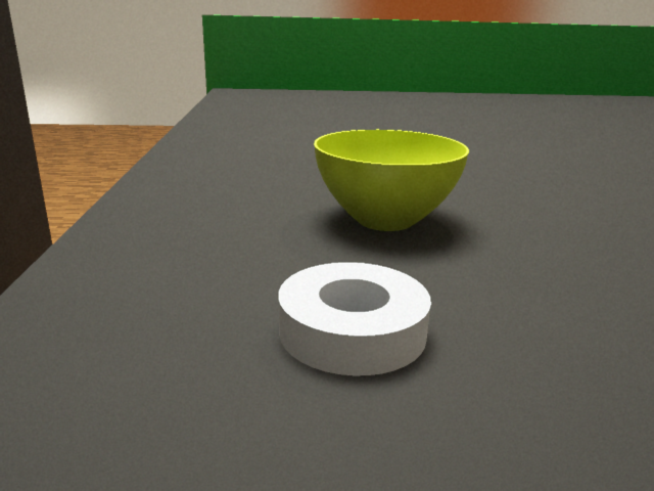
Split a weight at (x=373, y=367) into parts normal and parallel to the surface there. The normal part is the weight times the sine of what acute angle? Roughly 0°
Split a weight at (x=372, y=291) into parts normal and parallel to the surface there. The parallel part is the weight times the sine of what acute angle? Roughly 90°
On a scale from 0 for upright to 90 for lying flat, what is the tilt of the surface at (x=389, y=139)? Roughly 8°
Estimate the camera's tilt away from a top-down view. Roughly 67°
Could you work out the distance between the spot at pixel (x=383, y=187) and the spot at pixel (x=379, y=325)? Roughly 12.6 centimeters
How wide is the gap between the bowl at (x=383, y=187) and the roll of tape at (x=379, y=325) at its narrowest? Roughly 6.9 centimeters
